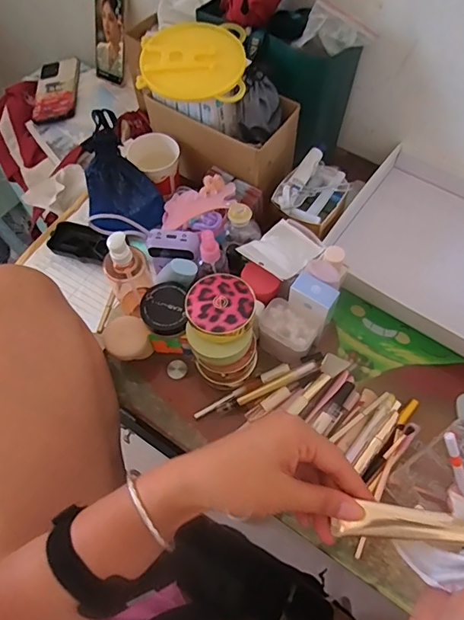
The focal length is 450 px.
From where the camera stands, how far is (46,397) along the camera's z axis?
1.405 feet

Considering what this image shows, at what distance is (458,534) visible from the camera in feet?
0.966

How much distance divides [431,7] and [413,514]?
54.7cm

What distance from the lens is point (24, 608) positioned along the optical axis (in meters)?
0.302

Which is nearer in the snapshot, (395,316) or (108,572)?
(108,572)

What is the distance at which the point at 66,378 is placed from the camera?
1.442 feet

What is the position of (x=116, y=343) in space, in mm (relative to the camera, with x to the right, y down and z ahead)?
(-139, 40, 540)

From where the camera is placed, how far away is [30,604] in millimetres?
303

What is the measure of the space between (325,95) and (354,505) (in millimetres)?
502

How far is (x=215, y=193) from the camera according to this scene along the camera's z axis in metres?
0.586

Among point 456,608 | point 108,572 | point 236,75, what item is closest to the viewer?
point 456,608

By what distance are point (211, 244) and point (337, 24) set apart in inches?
12.22

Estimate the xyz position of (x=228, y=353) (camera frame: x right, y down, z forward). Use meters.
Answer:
(-0.004, 0.047, 0.489)

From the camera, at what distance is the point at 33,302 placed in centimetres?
43.5

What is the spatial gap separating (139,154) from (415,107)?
389mm

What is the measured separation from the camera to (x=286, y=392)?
0.526 metres

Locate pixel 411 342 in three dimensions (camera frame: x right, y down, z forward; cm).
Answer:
(23.3, 4.2, 58.3)

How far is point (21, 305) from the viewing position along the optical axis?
0.430 metres

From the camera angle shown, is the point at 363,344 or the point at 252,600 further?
the point at 252,600

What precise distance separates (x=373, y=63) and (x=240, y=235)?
0.288 meters

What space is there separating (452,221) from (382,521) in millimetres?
512

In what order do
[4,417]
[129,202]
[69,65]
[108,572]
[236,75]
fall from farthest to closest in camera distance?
[69,65] > [129,202] > [236,75] > [4,417] > [108,572]

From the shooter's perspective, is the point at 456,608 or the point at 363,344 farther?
the point at 363,344
